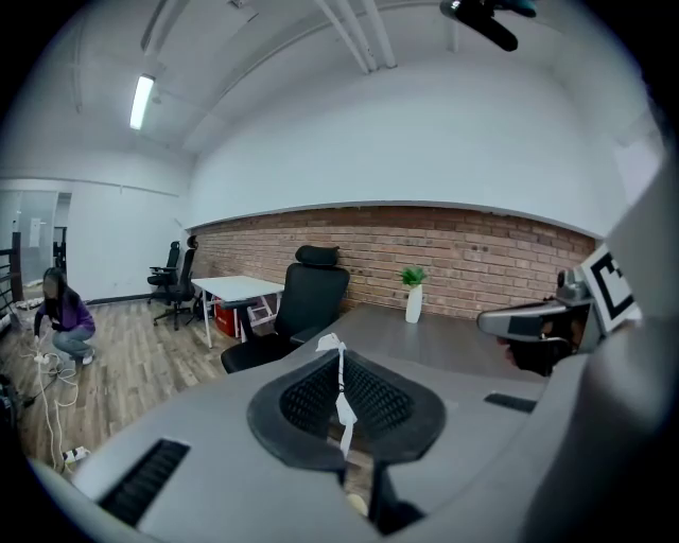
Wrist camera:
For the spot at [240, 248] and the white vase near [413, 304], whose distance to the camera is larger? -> the spot at [240, 248]
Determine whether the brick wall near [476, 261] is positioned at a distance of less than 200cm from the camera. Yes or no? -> yes
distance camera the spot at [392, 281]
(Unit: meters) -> 1.05m
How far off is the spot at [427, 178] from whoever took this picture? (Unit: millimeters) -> 795mm
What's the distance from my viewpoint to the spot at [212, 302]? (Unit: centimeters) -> 142cm
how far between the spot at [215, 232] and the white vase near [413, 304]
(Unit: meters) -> 2.78m
